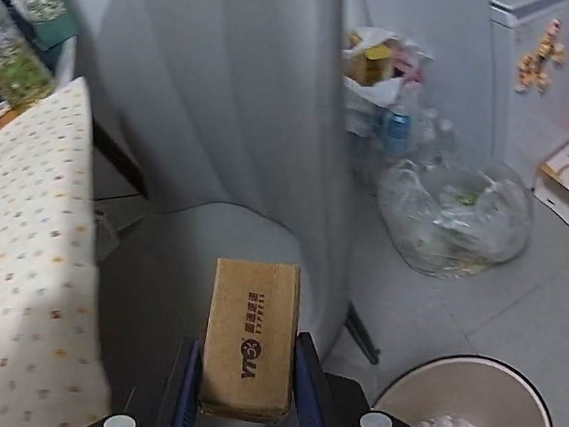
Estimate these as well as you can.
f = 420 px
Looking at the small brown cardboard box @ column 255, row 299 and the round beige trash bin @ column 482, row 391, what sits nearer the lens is the small brown cardboard box.
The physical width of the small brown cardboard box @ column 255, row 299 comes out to 2.5 centimetres.
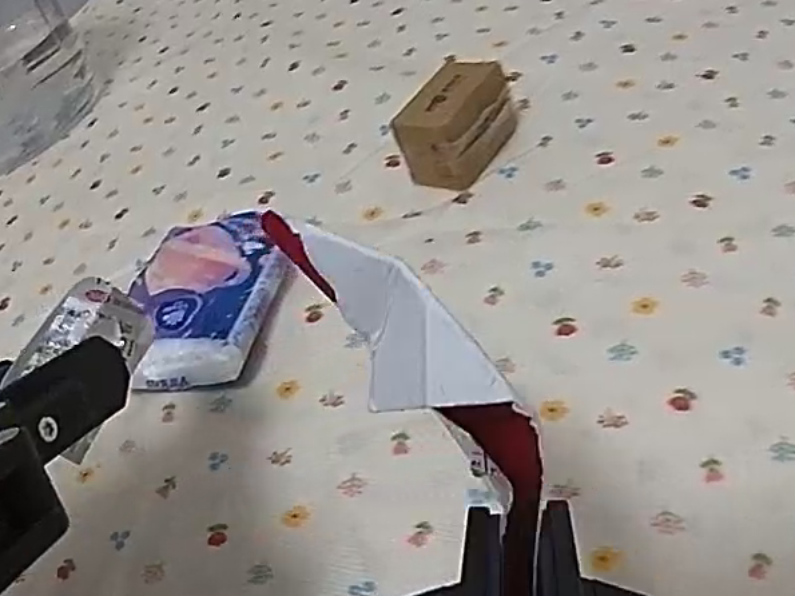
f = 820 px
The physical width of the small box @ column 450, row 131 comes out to 4.0 centimetres.
